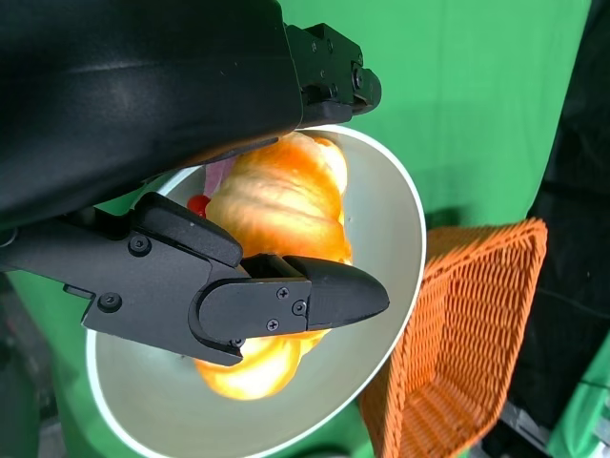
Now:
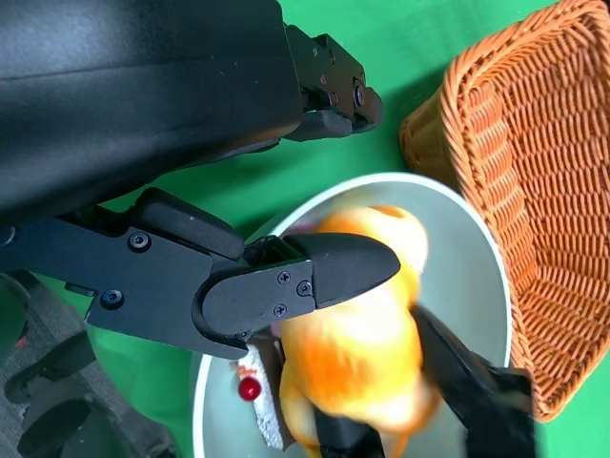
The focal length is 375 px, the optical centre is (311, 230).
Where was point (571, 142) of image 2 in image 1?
[490, 302]
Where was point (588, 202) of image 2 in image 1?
[485, 346]
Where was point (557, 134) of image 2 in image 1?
[483, 292]
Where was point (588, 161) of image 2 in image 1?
[496, 321]
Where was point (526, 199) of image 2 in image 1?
[444, 324]
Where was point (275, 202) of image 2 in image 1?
hidden
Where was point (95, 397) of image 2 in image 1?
[18, 343]
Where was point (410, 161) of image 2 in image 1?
hidden
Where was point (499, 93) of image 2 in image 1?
hidden
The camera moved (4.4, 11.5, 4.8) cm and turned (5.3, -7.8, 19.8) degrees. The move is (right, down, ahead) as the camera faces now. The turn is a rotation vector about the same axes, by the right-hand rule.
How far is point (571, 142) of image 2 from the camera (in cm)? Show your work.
Same point in image 1: (490, 302)
Lens distortion: small
Without the rotation = (490, 302) rotated by (-5.3, 7.8, -19.8) degrees = (582, 264)
Shift in y = 264 − 142 = 122 px
Pixels from centre = 264 − 230 = 34 px
Depth = (focal length × move down − pixels from centre × move ahead) / shift = (375 × 11.5 − 34 × 4.8) / 122 = (4312.5 − 163.2) / 122 = 4149.3 / 122 = 34.0 cm
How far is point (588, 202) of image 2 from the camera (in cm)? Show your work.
Same point in image 1: (485, 346)
Lens distortion: small
Without the rotation = (485, 346) rotated by (-5.3, 7.8, -19.8) degrees = (597, 313)
Shift in y = 313 − 202 = 111 px
Pixels from centre = 313 − 230 = 83 px
Depth = (focal length × move down − pixels from centre × move ahead) / shift = (375 × 11.5 − 83 × 4.8) / 111 = (4312.5 − 398.4) / 111 = 3914.1 / 111 = 35.3 cm
